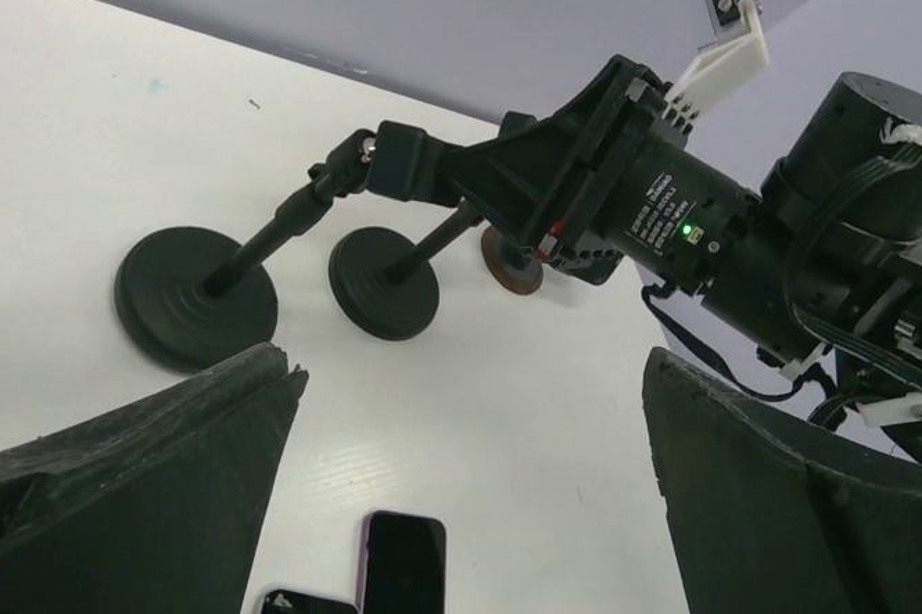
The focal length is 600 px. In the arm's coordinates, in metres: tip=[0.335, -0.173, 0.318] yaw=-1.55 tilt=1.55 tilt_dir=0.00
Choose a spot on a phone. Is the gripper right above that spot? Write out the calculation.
Phone: pixel (404, 538)
Spot straight below the gripper: (131, 567)
Error right in the image: about 0.175 m
Error up in the image: about 0.045 m
Image right, in the arm's axes = (cos(yaw), sin(yaw)) = (cos(-1.55), sin(-1.55)) = (0.021, -1.000)
Image up, in the arm's axes = (-sin(yaw), cos(yaw)) = (1.000, 0.021)
Move = error right * image right + error up * image up = 0.175 * (0.021, -1.000) + 0.045 * (1.000, 0.021) = (0.049, -0.174) m
Target = tip + move = (0.335, -0.173) + (0.049, -0.174) = (0.384, -0.347) m
Length of the move = sqrt(0.049^2 + (-0.174)^2) = 0.181 m
Lined up (within 0.02 m)? 0.181 >= 0.02, so no
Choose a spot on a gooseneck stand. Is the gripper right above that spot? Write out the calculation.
Gooseneck stand: pixel (383, 282)
Spot straight below the gripper: (131, 567)
Error right in the image: about 0.122 m
Error up in the image: about 0.256 m
Image right, in the arm's axes = (cos(yaw), sin(yaw)) = (cos(-1.55), sin(-1.55)) = (0.021, -1.000)
Image up, in the arm's axes = (-sin(yaw), cos(yaw)) = (1.000, 0.021)
Move = error right * image right + error up * image up = 0.122 * (0.021, -1.000) + 0.256 * (1.000, 0.021) = (0.259, -0.117) m
Target = tip + move = (0.335, -0.173) + (0.259, -0.117) = (0.594, -0.290) m
Length of the move = sqrt(0.259^2 + (-0.117)^2) = 0.284 m
Lined up (within 0.02 m)? 0.284 >= 0.02, so no
